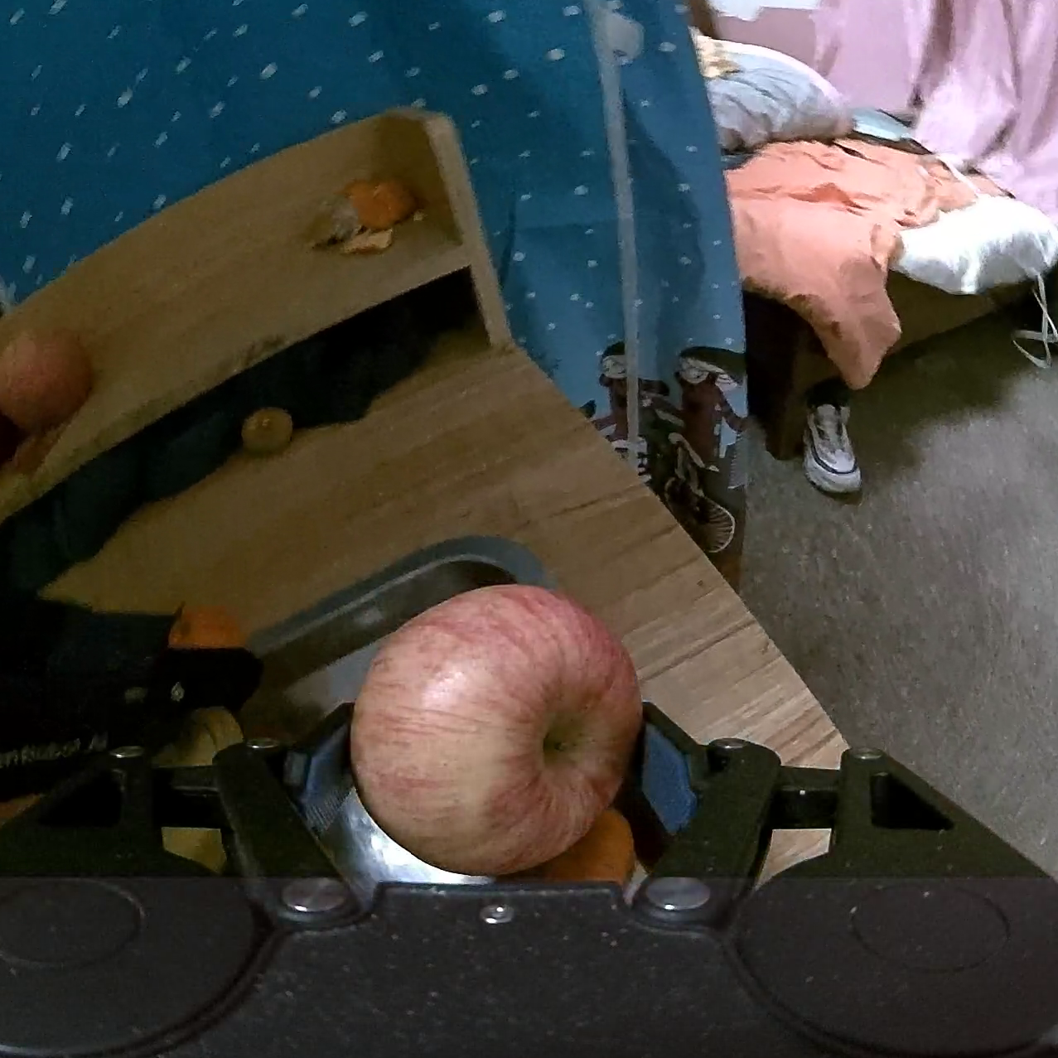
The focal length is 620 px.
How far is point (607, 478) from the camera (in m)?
0.260
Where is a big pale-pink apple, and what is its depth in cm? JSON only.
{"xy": [497, 715], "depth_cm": 10.5}
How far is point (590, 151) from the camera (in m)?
0.326
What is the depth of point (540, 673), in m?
0.110
